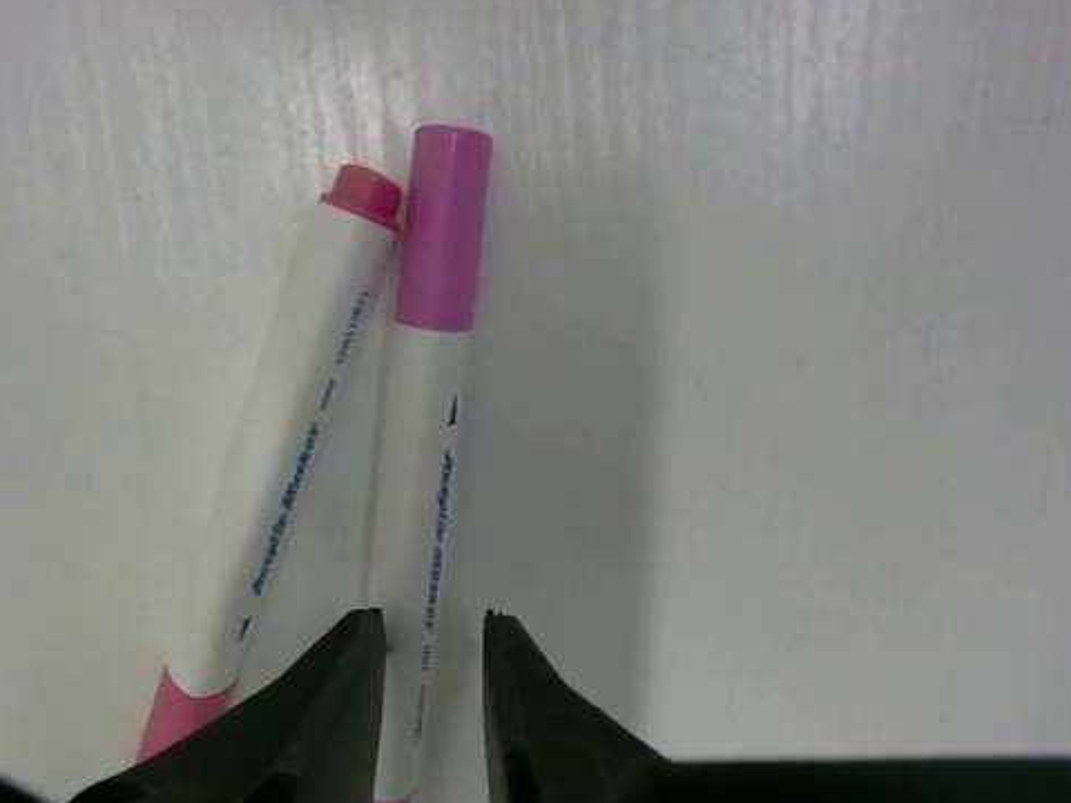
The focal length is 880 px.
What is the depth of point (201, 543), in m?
0.155
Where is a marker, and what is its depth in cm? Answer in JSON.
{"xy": [351, 230], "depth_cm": 13.4}
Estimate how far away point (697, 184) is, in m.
0.141
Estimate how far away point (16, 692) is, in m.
0.162
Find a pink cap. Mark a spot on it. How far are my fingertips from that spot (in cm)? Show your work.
Where the fingertips would meet: at (426, 636), depth ≈ 14.9 cm
Pink cap: at (445, 181), depth ≈ 13.3 cm
Ahead = object depth − fingertip depth = 13.3 − 14.9 = -1.6 cm
Right of the fingertips ≈ 0.4 cm
Down from the fingertips ≈ -7.1 cm
Straight-line distance = √(ahead² + right² + down²) = √((-1.6)² + 0.4² + (-7.1)²) = 7.3 cm
